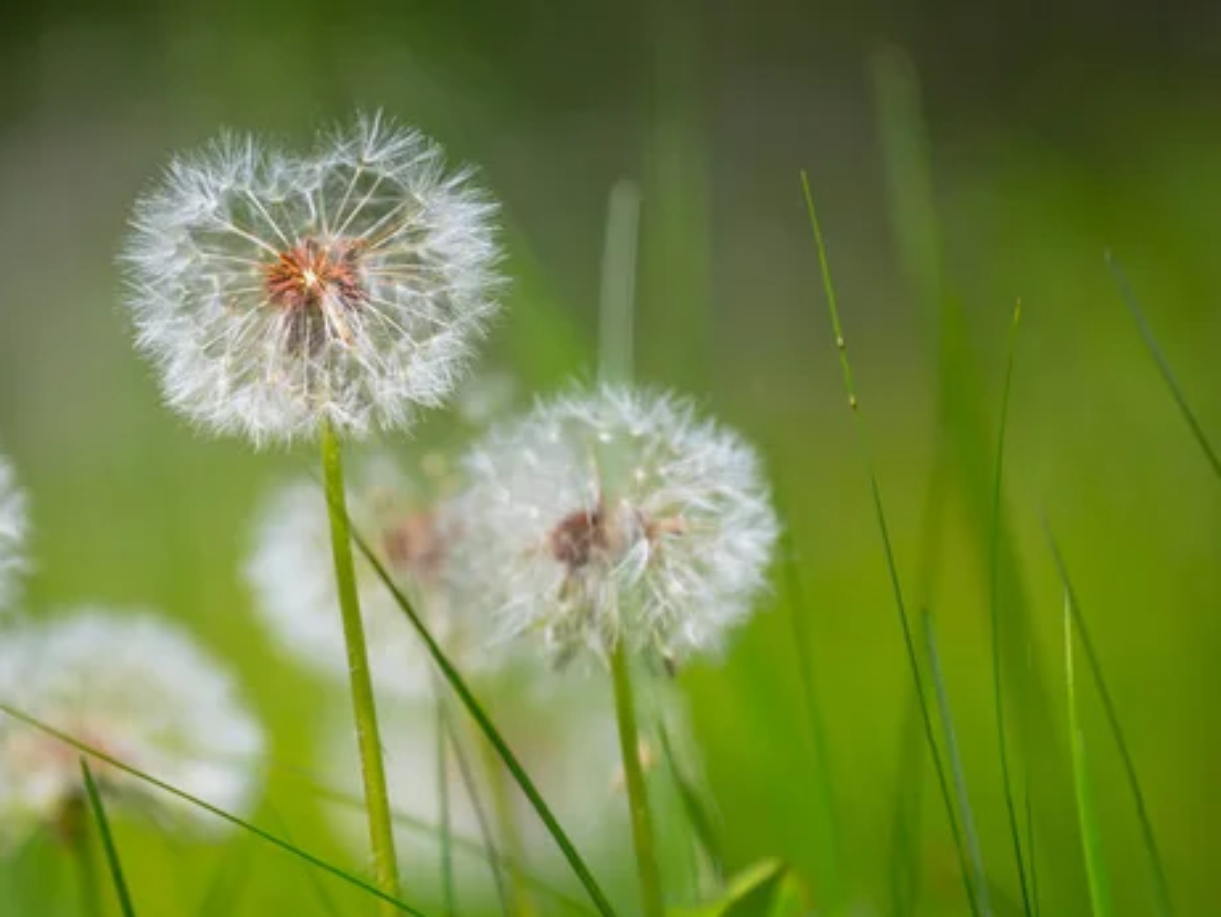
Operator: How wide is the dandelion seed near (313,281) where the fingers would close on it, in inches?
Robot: Looks like 1.8 inches.
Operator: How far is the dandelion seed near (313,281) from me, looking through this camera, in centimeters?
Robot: It's roughly 35.6 centimeters from the lens.
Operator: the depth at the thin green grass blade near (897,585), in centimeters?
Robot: 32.0 centimeters, roughly.
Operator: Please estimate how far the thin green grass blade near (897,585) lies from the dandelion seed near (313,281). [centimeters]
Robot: Around 8.2 centimeters, point to point.
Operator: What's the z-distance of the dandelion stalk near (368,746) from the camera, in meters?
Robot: The dandelion stalk near (368,746) sits about 0.319 meters away.
